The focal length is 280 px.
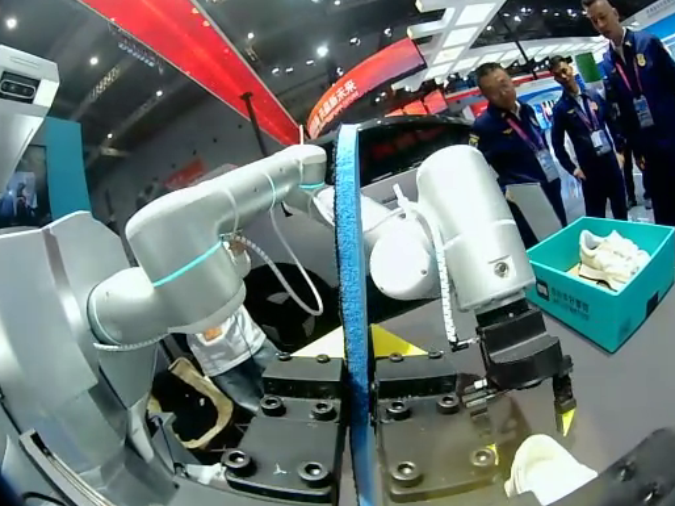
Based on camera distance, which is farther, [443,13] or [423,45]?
[423,45]

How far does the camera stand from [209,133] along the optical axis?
17.829ft

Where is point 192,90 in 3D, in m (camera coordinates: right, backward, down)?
(-3.348, -4.833, -3.507)

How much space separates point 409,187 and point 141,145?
21.442 ft

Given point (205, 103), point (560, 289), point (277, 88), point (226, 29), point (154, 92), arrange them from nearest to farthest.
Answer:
point (560, 289) → point (226, 29) → point (154, 92) → point (205, 103) → point (277, 88)

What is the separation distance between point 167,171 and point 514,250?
6.981 metres

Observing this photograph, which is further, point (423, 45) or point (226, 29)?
point (423, 45)

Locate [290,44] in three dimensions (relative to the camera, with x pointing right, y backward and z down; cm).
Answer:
(-112.2, -475.7, -447.9)

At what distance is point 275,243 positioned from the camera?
2684 mm

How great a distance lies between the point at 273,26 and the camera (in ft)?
13.535

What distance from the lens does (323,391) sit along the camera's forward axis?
0.256 ft

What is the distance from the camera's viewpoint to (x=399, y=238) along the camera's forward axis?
0.986 ft

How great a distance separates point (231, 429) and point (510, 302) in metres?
1.875

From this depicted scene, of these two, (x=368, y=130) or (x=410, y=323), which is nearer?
(x=410, y=323)

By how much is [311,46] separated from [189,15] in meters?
2.941

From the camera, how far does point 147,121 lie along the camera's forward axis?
4961 mm

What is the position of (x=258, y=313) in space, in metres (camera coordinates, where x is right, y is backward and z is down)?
(-0.840, -2.821, 0.644)

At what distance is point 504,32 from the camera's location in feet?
15.452

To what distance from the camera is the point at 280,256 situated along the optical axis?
2.697 meters

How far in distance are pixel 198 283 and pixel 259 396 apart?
1.164 metres

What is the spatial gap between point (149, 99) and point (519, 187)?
6.804m

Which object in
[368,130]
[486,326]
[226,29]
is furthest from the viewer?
[226,29]

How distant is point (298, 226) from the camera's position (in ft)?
8.724
